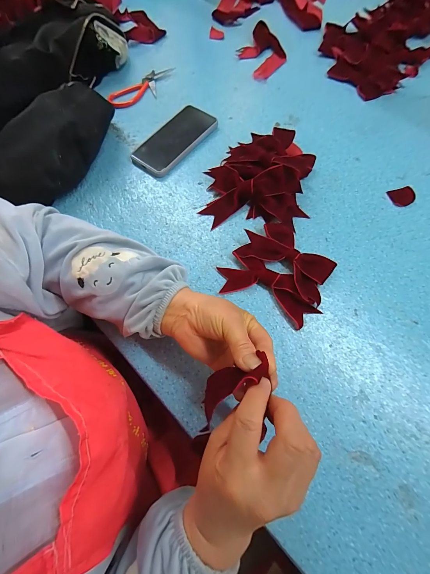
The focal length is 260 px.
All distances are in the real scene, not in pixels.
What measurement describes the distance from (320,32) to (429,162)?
0.42m

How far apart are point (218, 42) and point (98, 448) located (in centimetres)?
79.0

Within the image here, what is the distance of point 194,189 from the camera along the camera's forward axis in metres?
0.43

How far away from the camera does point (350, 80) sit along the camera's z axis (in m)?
0.52

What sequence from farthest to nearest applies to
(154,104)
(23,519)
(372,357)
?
(154,104)
(372,357)
(23,519)

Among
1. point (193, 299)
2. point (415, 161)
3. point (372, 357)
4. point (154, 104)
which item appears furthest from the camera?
point (154, 104)

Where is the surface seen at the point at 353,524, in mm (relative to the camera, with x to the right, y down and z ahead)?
(142, 242, 264)

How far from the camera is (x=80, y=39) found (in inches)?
18.58

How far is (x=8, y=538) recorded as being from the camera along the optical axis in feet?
0.54

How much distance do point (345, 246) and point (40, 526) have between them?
0.44 meters

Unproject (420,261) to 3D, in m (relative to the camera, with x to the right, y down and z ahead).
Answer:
(0.296, -0.037, 0.372)

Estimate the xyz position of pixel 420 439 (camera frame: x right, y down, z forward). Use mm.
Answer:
(230, 170, 290)

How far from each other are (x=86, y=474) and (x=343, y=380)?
0.923 ft

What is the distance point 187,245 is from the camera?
0.40 m

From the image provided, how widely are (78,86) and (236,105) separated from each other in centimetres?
28.3

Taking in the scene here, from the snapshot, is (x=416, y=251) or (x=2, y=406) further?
(x=416, y=251)

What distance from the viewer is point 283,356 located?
32.9 centimetres

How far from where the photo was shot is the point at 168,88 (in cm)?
53.8

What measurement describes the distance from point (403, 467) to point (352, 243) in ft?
0.93

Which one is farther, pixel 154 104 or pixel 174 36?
pixel 174 36

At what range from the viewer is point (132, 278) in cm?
27.2

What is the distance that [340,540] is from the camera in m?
0.26

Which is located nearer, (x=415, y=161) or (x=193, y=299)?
(x=193, y=299)
